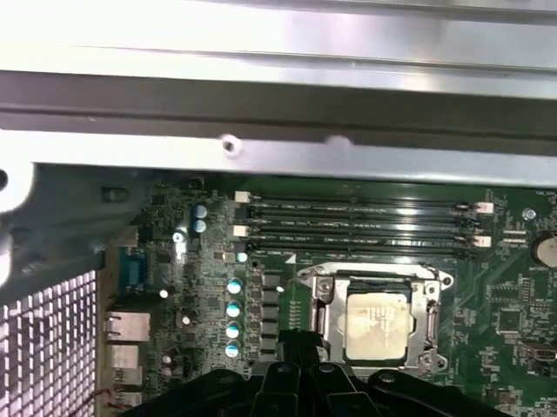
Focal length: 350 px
Taking 0.04 meters as the threshold, is the spot at 195,99 beyond it from the camera?
Answer:
Yep.
Taking 0.1 meters as the threshold, is the spot at 519,28 beyond it from the camera?
Answer:
Yep.
Taking 0.1 meters as the threshold, is the spot at 403,69 beyond it from the camera?
Answer:
Yep.
Taking 0.4 meters as the threshold, is the spot at 549,250 beyond it from the camera?
Answer:
Nope.
Taking 0.1 meters as the threshold, is the spot at 6,138 beyond it from the camera?
Answer:
Nope.
